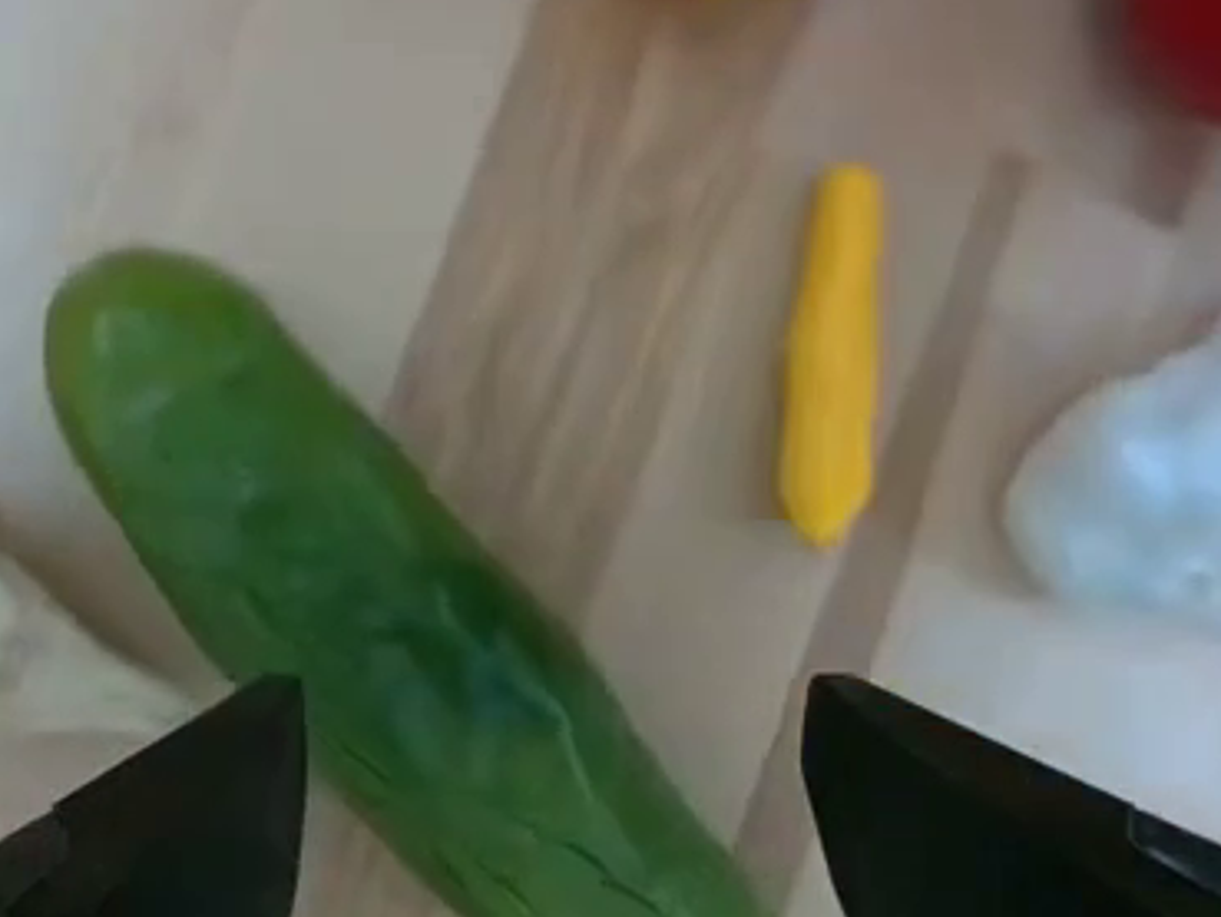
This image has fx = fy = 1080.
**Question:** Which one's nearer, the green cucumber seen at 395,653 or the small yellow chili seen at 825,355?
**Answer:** The green cucumber

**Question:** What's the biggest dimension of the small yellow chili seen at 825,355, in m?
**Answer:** ~0.066 metres

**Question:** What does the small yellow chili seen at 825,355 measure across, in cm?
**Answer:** ~1.6 centimetres

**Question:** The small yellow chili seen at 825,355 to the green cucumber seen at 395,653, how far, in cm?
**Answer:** ~9.3 centimetres

